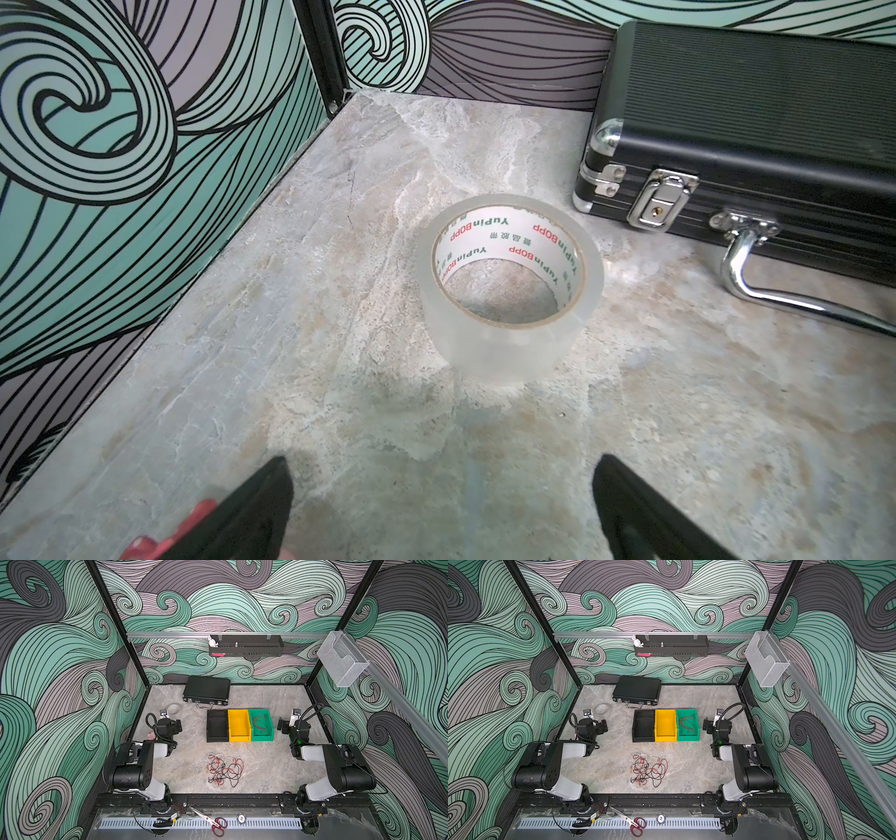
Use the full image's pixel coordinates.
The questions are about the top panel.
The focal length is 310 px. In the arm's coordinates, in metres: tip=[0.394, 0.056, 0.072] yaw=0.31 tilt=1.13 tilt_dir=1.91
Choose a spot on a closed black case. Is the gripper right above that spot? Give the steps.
Closed black case: pixel (752, 121)
Going straight down, the gripper lands at: (445, 498)
Offset right in the picture ≈ 0.195 m
Offset up in the picture ≈ 0.177 m
Picture right, in the arm's axes = (cos(yaw), sin(yaw)) = (cos(0.31), sin(0.31)) = (0.952, 0.305)
Picture up, in the arm's axes = (-sin(yaw), cos(yaw)) = (-0.305, 0.952)
Move = offset right × picture right + offset up × picture up = 0.195 × (0.952, 0.305) + 0.177 × (-0.305, 0.952) = (0.132, 0.228) m
Goal = tip + move = (0.394, 0.056) + (0.132, 0.228) = (0.526, 0.284) m
Distance to move = √(0.132² + 0.228²) = 0.263 m
Lined up (within 0.02 m)? 0.263 ≥ 0.02, so no
